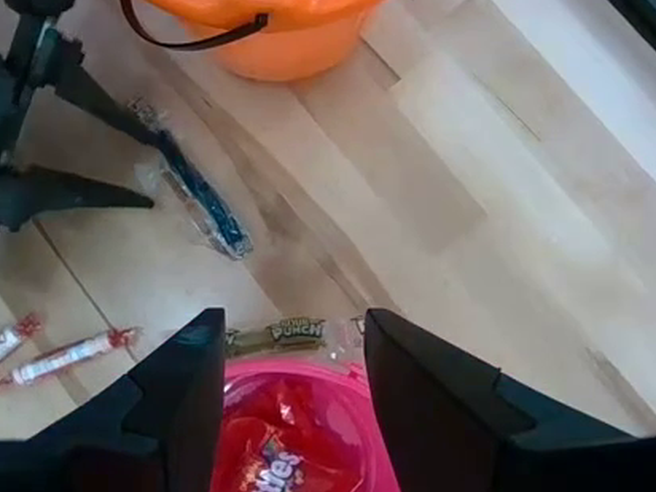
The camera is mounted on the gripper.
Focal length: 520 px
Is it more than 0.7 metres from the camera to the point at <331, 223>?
No.
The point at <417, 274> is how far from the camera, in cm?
31.4 centimetres.
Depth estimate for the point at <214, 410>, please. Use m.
0.088 metres.
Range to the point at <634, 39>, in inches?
13.1 inches.
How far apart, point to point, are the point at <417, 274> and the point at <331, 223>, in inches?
2.3 inches.
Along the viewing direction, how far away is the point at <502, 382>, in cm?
7.7 centimetres.
